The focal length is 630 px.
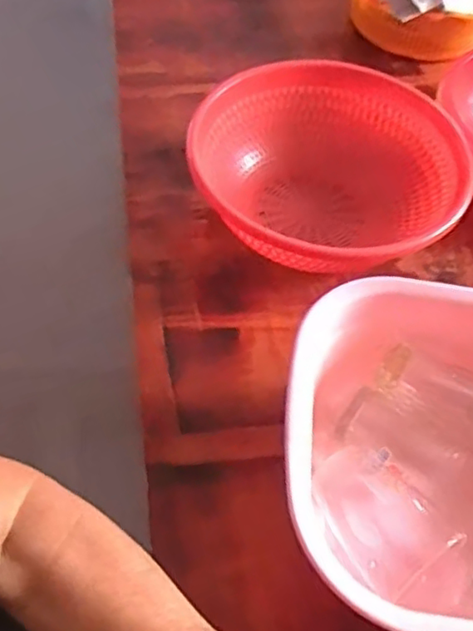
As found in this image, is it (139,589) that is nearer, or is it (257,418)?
(139,589)

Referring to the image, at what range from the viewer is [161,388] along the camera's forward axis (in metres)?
0.532

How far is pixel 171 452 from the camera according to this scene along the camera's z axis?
509 millimetres

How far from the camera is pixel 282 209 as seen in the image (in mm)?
652

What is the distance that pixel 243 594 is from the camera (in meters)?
0.479

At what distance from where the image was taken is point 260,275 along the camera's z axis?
0.616 m

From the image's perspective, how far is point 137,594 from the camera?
318 mm

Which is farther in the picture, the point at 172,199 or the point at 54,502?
the point at 172,199

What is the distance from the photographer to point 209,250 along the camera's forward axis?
0.630m

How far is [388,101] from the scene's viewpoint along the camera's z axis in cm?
65.8

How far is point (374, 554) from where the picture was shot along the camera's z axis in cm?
47.6

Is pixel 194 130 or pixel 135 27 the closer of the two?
pixel 194 130

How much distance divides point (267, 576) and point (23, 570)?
0.213 meters

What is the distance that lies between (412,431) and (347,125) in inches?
13.78

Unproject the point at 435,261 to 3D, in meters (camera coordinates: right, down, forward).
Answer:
(0.197, -0.055, 0.640)

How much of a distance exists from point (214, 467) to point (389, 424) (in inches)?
5.58

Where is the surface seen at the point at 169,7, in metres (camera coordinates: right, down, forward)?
(-0.094, -0.433, 0.851)

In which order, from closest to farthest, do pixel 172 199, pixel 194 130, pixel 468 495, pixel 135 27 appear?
1. pixel 468 495
2. pixel 194 130
3. pixel 172 199
4. pixel 135 27

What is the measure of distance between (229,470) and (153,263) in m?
0.216

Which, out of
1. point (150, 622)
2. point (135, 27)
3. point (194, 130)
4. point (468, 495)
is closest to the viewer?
point (150, 622)

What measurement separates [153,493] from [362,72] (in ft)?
1.569

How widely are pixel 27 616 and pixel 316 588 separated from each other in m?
0.231

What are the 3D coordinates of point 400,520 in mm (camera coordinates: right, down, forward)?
(120, 151, 484)
